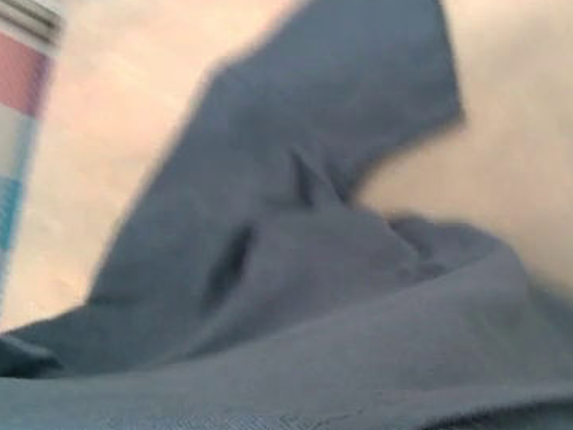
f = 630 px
Measure how far the surface at (x=12, y=209) and the surface at (x=273, y=279) are from each other. (in centimetres) A rough figure will do.
51
In this image, which is closer: the surface at (x=12, y=209) or the surface at (x=273, y=279)?
surface at (x=273, y=279)
what is distance of the surface at (x=185, y=63) to the camera
(in centimetres) A rough figure will do.
62
Is the surface at (x=28, y=273) nearer than 100cm to the camera or not?
yep
Range to the surface at (x=15, y=278), in centimetres? A rough figure will do.
71
